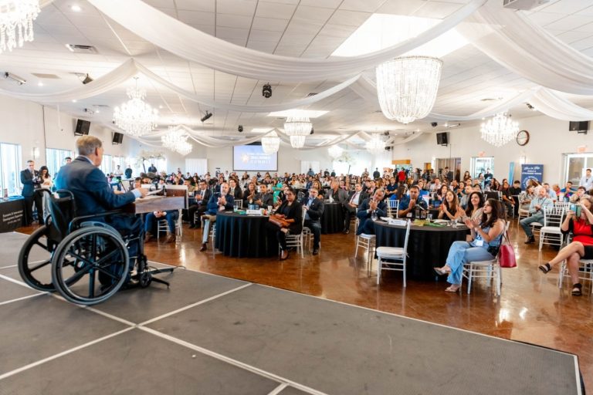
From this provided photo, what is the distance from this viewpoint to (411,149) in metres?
20.7

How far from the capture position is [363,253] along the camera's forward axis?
21.4 ft

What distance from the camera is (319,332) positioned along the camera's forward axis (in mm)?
2885

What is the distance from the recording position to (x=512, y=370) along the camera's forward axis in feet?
7.92

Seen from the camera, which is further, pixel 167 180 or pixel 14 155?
pixel 167 180

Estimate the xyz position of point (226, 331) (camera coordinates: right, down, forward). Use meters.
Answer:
(-0.55, 1.06, 2.83)

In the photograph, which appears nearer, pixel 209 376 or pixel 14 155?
pixel 209 376

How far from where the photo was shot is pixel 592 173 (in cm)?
1057

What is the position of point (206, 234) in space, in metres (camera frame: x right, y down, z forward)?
(-1.64, 0.67, 6.50)

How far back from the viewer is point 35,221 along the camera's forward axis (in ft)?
29.6

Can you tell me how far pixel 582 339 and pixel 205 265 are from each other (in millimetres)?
4517

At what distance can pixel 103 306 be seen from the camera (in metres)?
3.24

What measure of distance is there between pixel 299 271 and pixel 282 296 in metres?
1.53

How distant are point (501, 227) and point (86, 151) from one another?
4514mm

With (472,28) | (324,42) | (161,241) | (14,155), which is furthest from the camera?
(14,155)

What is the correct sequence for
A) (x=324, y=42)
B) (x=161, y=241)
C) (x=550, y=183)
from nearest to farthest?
(x=324, y=42) < (x=161, y=241) < (x=550, y=183)

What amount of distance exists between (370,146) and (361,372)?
13.4m

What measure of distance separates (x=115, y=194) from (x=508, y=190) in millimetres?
11286

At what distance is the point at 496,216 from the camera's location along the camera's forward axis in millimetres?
4234

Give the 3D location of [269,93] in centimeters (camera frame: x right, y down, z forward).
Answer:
(-59, -224, 770)

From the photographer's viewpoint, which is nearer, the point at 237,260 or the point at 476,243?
the point at 476,243

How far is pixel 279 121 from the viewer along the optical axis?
565 inches

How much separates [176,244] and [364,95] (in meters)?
4.57
